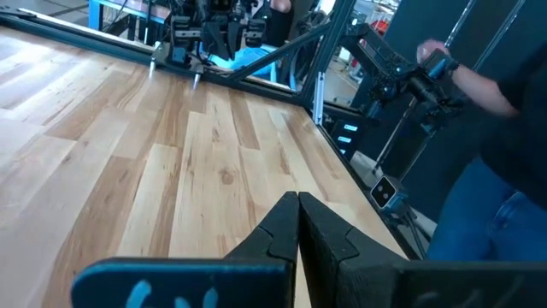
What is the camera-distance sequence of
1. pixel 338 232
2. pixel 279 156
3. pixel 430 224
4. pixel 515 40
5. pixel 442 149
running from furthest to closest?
1. pixel 430 224
2. pixel 442 149
3. pixel 515 40
4. pixel 279 156
5. pixel 338 232

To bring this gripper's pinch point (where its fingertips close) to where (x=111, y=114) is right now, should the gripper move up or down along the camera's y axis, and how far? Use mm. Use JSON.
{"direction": "up", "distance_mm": 86}

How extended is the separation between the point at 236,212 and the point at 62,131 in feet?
0.84

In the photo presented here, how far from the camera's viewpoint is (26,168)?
295mm

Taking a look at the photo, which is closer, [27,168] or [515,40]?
[27,168]

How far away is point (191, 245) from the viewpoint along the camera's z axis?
28.4 cm

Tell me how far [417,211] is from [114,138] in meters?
2.55

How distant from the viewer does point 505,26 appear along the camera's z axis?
1745 mm

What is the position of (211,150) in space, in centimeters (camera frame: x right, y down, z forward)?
(-10.4, -1.0, 45.1)

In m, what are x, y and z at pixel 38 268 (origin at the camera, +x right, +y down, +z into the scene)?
(-0.188, 0.088, 0.217)

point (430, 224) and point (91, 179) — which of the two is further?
point (430, 224)

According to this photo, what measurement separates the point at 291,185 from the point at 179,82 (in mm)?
395

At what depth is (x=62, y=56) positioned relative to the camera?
558 mm

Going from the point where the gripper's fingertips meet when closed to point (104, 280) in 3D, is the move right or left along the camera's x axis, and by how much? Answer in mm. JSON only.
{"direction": "left", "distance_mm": 31}

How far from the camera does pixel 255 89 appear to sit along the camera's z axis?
0.77 m

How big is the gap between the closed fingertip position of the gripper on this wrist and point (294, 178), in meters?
0.36

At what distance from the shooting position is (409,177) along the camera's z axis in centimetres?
236.2

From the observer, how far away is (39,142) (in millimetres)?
333

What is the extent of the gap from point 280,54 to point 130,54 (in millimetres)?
374

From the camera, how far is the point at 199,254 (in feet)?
0.92

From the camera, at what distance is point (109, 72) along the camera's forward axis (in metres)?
0.57

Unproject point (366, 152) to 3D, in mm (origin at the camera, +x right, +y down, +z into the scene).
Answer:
(915, -38, 2785)

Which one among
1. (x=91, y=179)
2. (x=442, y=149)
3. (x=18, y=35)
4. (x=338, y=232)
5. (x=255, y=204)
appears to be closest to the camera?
(x=338, y=232)

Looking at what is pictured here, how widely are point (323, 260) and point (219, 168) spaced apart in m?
0.36

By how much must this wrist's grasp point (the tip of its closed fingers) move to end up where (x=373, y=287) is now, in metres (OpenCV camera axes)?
(0.006, 0.002, -0.064)

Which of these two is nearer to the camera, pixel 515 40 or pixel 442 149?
pixel 515 40

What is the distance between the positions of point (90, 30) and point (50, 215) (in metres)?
0.64
